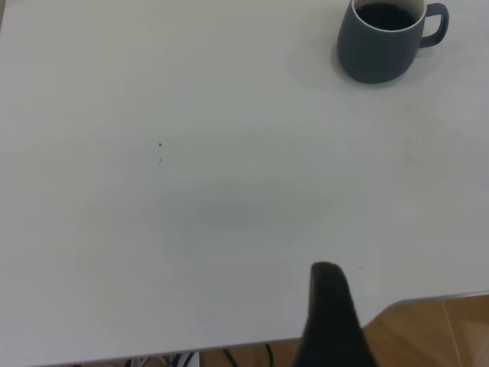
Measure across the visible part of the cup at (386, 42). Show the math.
Physical size ~ 13.1 cm
Edges: (337, 42), (440, 42)
Apparent size = 440 - 337 = 103 px
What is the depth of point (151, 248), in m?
0.512
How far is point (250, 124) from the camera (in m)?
0.571
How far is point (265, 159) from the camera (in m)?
0.549
